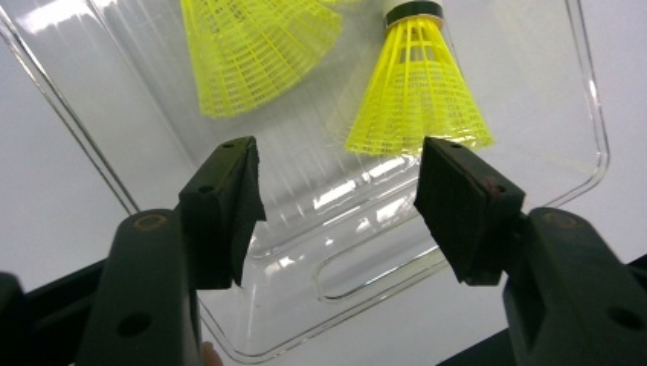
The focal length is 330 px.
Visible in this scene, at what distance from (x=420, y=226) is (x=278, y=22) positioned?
0.140 meters

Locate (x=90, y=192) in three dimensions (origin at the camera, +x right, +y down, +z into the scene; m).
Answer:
(-0.118, 0.005, 0.167)

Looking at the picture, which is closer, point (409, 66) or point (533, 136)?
point (409, 66)

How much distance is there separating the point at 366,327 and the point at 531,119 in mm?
166

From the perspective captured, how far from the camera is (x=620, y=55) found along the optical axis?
0.199 meters

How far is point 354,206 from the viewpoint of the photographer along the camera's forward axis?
194 millimetres

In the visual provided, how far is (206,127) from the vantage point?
0.553 feet

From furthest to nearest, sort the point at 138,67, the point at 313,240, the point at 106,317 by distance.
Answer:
the point at 313,240 > the point at 138,67 > the point at 106,317

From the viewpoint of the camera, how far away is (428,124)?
127mm

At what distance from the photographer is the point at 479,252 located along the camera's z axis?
0.270 feet

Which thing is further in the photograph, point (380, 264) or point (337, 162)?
point (380, 264)

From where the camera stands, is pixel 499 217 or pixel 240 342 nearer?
pixel 499 217

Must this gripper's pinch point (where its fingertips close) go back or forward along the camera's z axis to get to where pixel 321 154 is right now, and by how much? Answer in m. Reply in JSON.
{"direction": "forward", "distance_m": 0.075}

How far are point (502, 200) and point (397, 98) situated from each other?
0.227 feet

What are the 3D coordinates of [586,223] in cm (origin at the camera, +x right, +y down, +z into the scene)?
(5.9, 0.9, 7.4)

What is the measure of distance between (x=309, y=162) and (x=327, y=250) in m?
0.055

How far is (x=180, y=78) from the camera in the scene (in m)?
0.161

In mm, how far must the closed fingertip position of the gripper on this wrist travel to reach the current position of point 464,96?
66

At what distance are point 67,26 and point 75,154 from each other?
0.192 feet

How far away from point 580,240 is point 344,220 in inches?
5.24

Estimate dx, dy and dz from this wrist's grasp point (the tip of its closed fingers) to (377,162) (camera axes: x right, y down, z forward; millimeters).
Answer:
(26, -7, 82)

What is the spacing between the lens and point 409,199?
19.9cm

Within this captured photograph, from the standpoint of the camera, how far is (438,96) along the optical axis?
130mm

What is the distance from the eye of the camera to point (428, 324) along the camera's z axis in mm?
226

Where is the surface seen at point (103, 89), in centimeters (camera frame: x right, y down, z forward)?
(-10.5, -4.5, 15.6)

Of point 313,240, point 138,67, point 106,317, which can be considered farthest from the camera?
point 313,240

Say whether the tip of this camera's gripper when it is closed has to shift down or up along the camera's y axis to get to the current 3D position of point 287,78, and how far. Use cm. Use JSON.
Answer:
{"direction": "up", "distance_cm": 4.7}
